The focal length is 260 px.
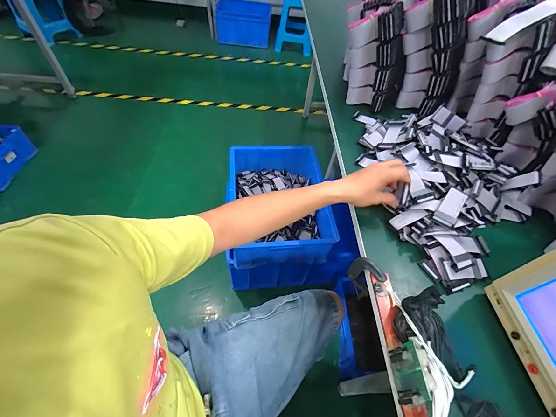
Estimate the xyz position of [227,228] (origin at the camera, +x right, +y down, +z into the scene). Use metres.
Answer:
(-0.088, 0.035, 0.456)

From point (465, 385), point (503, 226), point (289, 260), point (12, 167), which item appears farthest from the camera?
point (12, 167)

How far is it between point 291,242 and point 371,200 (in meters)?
0.397

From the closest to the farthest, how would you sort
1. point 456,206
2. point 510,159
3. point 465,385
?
1. point 465,385
2. point 456,206
3. point 510,159

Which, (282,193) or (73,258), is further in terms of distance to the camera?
(282,193)

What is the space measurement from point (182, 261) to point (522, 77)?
0.833 meters

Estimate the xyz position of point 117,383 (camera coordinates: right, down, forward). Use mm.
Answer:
(-137, 149, 222)

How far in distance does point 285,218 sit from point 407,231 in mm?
247

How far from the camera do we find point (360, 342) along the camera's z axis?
106.8 centimetres

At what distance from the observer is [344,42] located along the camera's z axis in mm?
990

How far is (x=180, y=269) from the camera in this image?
36.5 cm

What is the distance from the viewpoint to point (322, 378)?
102.5cm

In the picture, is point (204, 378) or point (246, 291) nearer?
point (204, 378)

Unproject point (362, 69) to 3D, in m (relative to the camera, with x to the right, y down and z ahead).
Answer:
(0.241, -0.396, 0.741)

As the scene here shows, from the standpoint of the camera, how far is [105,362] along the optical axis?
21.8cm

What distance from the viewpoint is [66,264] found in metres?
0.213

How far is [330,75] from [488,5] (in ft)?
1.430

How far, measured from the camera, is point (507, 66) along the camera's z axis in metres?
0.613

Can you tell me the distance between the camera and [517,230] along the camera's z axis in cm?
56.5

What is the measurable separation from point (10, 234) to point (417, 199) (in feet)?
1.909

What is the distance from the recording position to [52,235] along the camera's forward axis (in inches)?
8.48

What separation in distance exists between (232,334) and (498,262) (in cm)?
55.6
